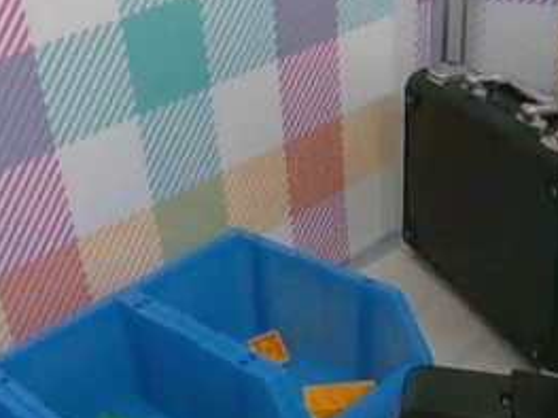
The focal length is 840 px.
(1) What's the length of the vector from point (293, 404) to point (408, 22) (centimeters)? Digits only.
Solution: 52.6
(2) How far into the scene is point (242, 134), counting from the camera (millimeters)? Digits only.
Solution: 863
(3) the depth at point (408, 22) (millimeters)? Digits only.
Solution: 1000
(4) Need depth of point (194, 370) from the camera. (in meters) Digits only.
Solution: 0.698
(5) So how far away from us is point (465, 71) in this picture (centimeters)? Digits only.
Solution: 88.8
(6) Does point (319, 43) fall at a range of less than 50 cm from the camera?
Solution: no
